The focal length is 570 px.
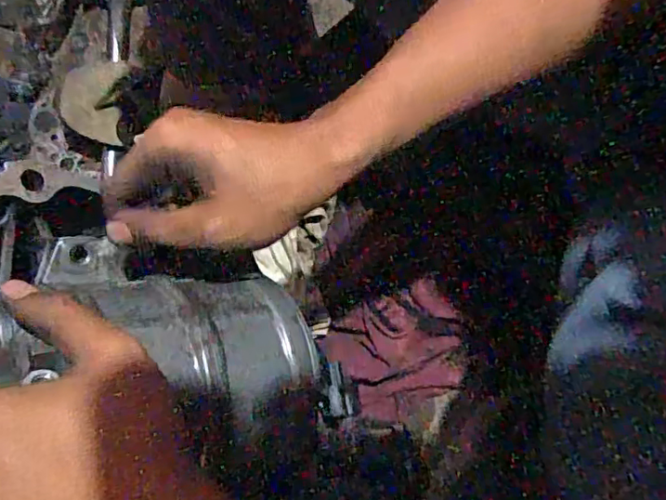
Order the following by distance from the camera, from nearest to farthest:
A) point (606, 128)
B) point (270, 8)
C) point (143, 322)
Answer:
point (143, 322), point (606, 128), point (270, 8)

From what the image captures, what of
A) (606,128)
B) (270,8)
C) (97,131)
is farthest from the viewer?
(97,131)

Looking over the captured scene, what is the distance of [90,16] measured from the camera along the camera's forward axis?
654mm

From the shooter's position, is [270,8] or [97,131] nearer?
[270,8]

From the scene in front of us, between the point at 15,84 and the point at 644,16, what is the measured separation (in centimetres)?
64.2

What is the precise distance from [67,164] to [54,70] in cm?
12.3

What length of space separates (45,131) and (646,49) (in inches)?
23.43

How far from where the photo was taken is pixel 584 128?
323 mm

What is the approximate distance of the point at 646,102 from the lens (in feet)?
1.021

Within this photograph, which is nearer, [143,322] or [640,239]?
[143,322]

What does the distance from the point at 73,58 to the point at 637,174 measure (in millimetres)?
619

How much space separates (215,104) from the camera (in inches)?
17.06

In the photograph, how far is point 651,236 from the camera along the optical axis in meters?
0.322

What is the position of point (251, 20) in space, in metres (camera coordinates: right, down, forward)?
(-0.059, -0.162, 0.391)

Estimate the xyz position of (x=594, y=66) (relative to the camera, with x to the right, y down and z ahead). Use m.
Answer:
(0.137, -0.098, 0.314)

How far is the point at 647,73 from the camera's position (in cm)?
30.7

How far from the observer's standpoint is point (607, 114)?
12.52 inches

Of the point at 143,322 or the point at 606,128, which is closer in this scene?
the point at 143,322

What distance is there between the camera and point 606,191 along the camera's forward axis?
1.067 feet

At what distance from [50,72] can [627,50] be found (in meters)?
0.611

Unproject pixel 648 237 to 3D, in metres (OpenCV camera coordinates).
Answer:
(0.168, -0.007, 0.323)

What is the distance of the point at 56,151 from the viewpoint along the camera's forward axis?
630 mm

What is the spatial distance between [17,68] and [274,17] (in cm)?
43.1
